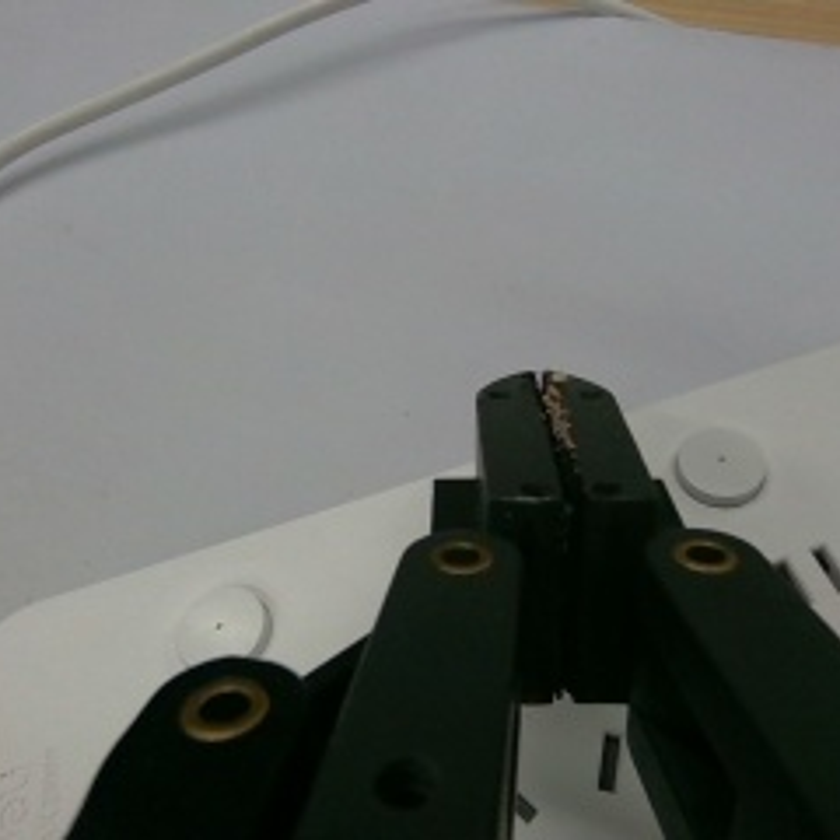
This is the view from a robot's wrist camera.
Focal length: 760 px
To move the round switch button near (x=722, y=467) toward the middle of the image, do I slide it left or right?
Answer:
left
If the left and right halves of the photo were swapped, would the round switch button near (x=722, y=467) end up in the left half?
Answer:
yes
